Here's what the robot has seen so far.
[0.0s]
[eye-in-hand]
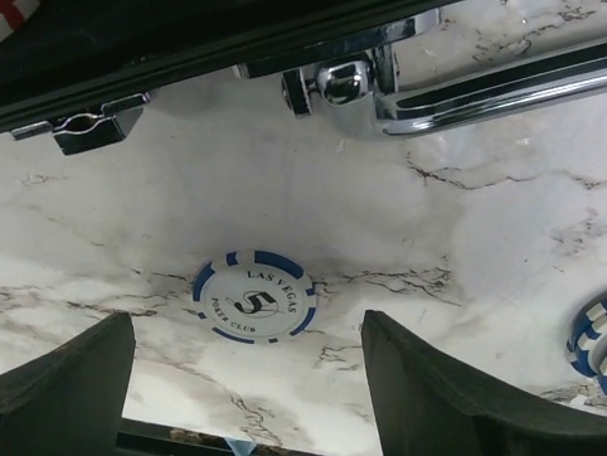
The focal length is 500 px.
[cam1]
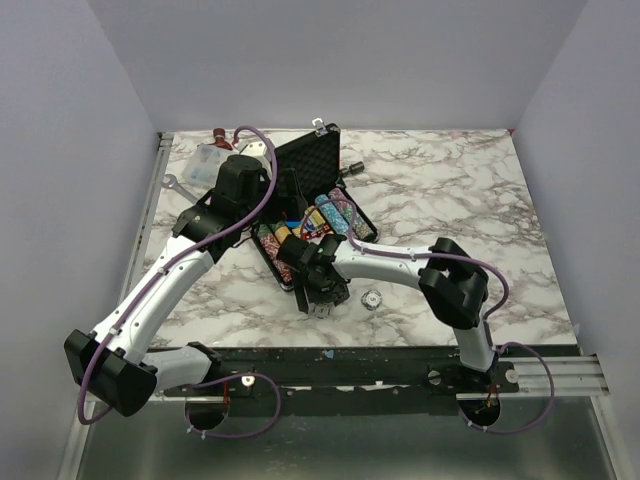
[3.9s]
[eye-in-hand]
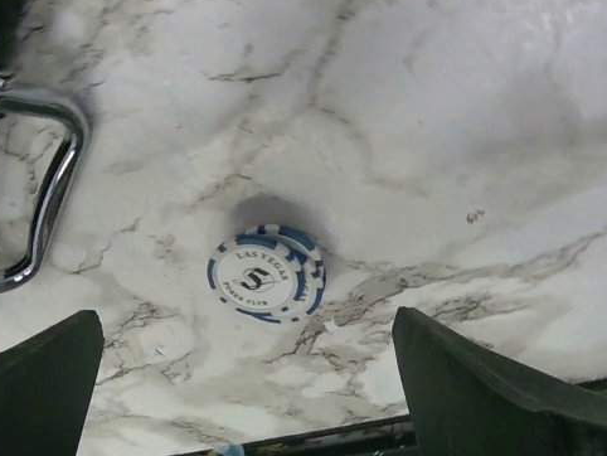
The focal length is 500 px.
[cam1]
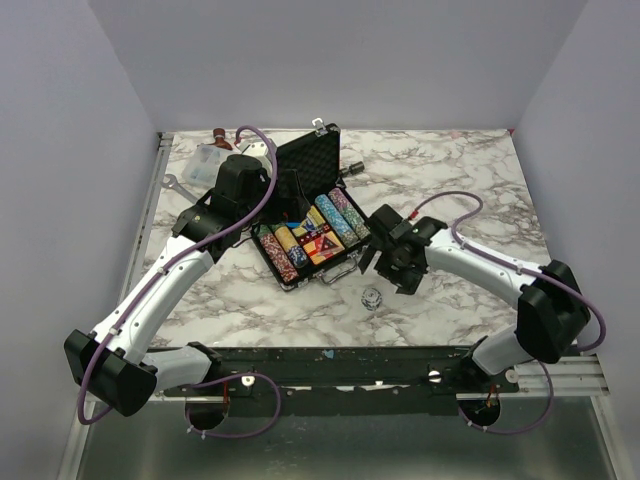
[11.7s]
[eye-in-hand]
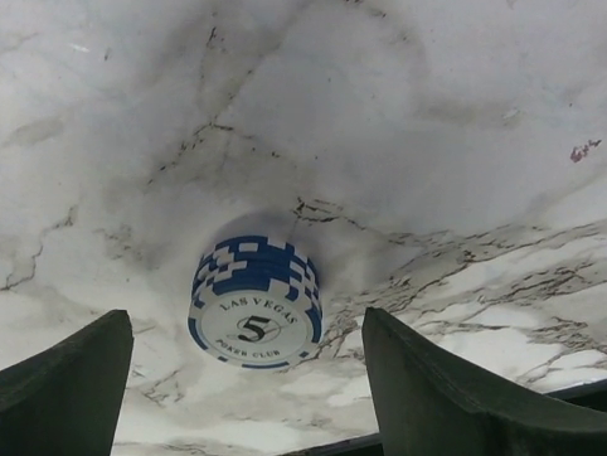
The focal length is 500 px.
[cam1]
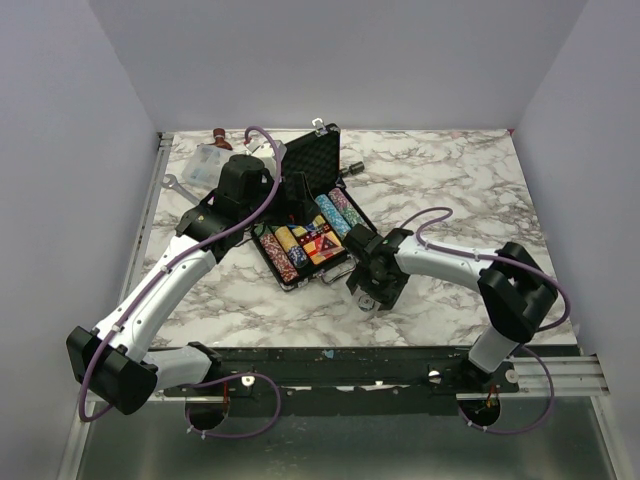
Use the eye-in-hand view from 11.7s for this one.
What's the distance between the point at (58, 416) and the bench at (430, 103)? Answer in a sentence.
The estimated distance from the bench at (430, 103) to the point at (58, 416) is 0.107 m.
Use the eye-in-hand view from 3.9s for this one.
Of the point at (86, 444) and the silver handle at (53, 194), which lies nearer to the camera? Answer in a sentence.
For the point at (86, 444) versus the silver handle at (53, 194), closer to the camera is the silver handle at (53, 194).
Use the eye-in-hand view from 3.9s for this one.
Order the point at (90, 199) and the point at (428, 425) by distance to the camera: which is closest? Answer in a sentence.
Depth-wise, of the point at (90, 199) and the point at (428, 425), the nearer is the point at (428, 425).
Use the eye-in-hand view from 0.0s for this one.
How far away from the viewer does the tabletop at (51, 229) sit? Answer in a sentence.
The camera's distance to the tabletop at (51, 229) comes out to 0.143 m.
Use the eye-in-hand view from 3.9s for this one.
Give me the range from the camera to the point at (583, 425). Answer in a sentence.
As far as I can tell, the point at (583, 425) is 0.064 m from the camera.
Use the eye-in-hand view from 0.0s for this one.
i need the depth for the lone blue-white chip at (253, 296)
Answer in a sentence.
The lone blue-white chip at (253, 296) lies at roughly 0.158 m from the camera.
